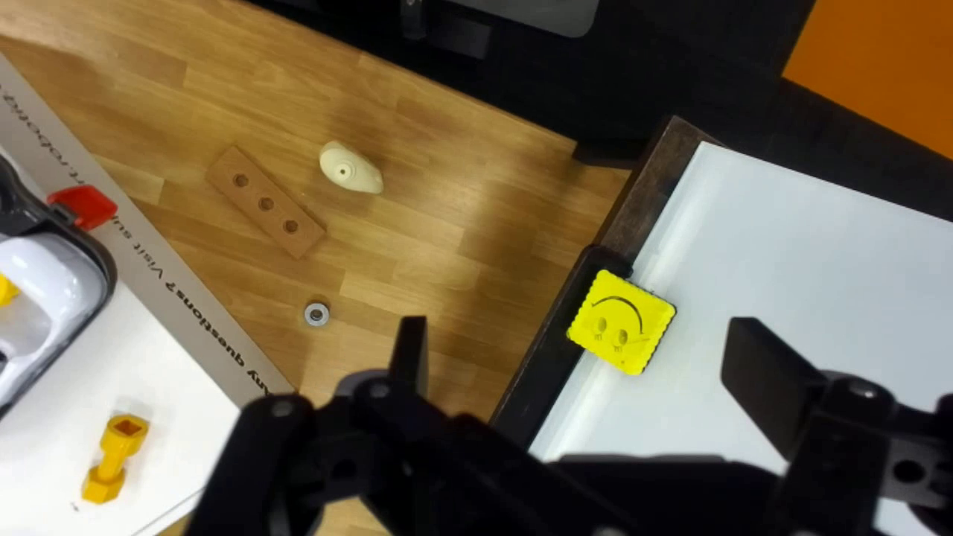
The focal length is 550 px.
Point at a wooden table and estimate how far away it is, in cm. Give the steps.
Location: (447, 246)
Edges: (222, 301), (333, 42)
Apparent size = √((333 - 222)² + (301 - 42)²) = 282 px
Physical size ≈ 27.1 cm
Depth = focal length × physical size / apparent size = 550 × 27.1 / 282 = 52.9 cm
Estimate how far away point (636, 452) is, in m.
0.347
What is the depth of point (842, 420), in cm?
9.8
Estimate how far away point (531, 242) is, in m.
0.568
